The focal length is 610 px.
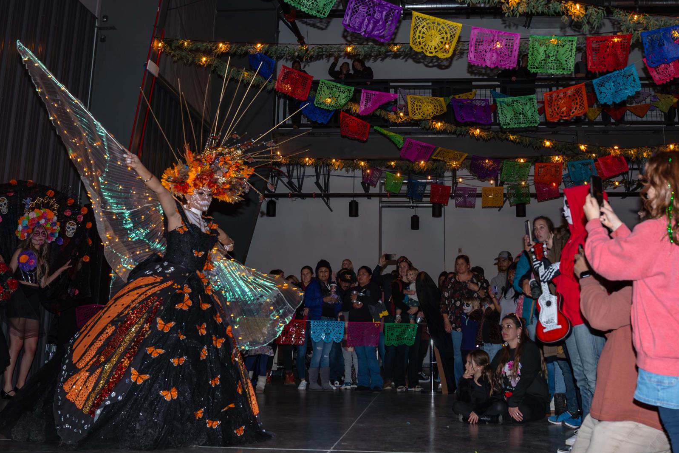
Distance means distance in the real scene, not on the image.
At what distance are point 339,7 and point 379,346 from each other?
27.4 ft

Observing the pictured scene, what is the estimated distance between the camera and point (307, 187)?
14.1 metres

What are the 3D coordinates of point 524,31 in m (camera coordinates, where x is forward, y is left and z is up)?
(13.59, -4.16, 4.37)

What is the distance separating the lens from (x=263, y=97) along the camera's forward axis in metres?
11.0

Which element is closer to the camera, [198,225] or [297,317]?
[198,225]

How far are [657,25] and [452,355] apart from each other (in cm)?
417

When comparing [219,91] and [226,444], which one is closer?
[226,444]

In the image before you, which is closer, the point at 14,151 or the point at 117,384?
the point at 117,384

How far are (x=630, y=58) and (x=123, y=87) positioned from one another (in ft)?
32.3

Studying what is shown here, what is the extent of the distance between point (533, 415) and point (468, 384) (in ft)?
1.98

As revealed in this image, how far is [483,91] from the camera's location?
12.5 metres

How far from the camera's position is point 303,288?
8.31m

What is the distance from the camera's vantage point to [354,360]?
9244 mm

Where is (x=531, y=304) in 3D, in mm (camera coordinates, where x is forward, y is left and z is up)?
(5396, -1717, -699)

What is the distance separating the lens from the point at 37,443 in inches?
132

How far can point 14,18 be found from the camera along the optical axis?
20.5ft

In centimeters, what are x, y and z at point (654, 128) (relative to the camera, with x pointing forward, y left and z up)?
(1072, -562, 175)

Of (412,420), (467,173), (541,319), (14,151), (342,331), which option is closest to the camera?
(541,319)

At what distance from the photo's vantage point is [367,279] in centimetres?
789

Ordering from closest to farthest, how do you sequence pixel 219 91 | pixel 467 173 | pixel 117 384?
pixel 117 384, pixel 219 91, pixel 467 173

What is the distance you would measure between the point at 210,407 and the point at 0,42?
4.67m

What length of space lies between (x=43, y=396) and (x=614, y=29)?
1361cm

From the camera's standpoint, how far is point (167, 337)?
342 cm
